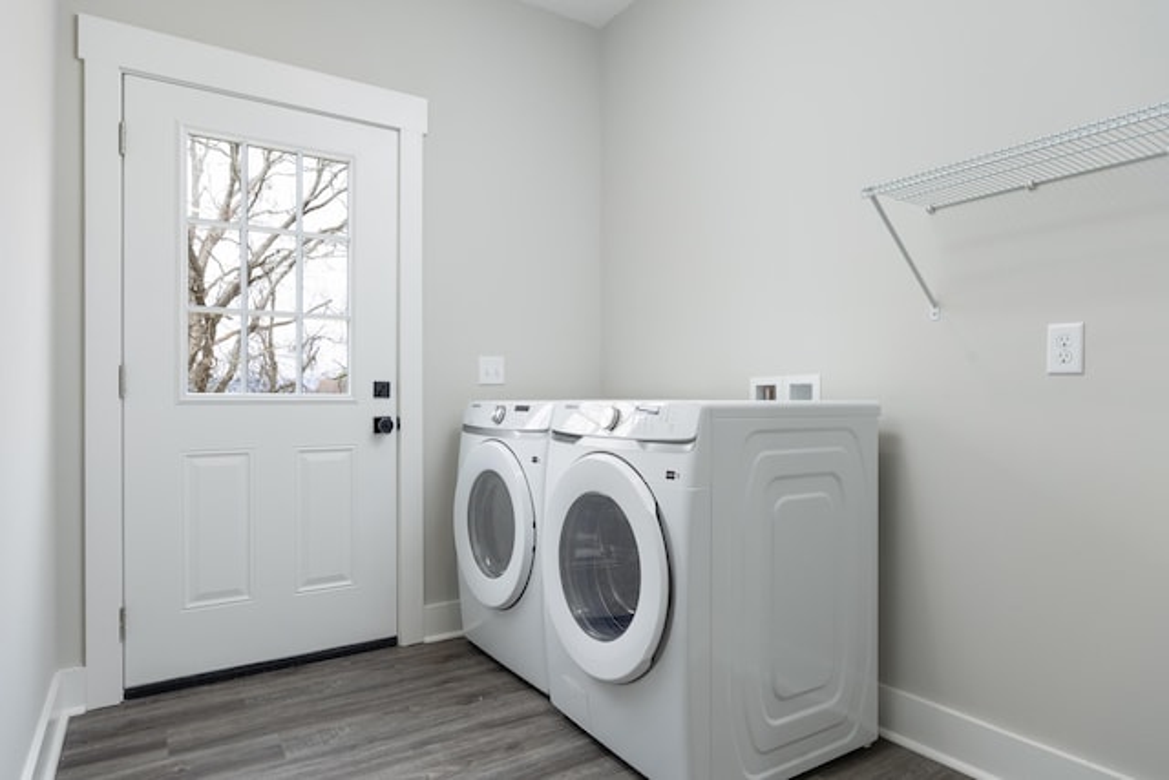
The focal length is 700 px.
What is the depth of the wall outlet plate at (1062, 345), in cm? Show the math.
Edge pixels: (1065, 322), (1065, 375)
Actual span ≈ 11.7 cm
Span in pixels = 375 - 322 = 53 px
Distance from the camera = focal length · actual span / span in pixels = 700 · 11.7 / 53 = 154.5 cm
